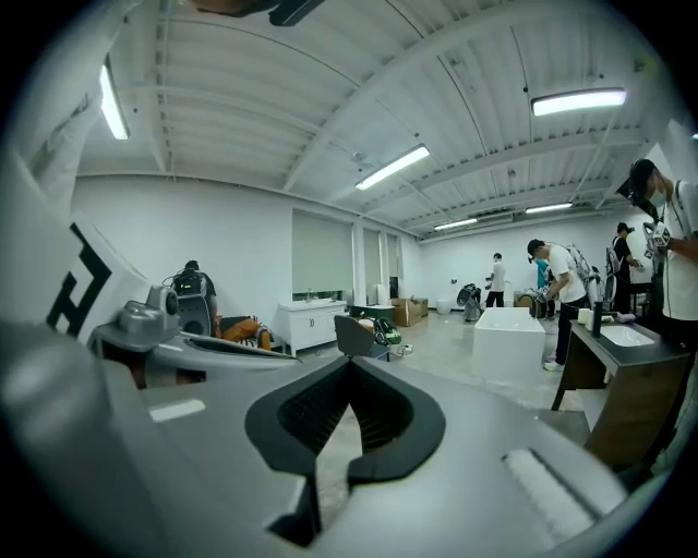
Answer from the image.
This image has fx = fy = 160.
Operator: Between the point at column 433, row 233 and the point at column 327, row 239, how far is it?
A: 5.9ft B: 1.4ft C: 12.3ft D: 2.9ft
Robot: C: 12.3ft
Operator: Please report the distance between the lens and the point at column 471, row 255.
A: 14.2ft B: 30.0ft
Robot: A: 14.2ft
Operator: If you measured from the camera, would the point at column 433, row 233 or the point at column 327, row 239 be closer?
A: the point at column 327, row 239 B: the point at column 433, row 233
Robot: A: the point at column 327, row 239
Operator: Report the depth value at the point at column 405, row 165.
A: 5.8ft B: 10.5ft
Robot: A: 5.8ft
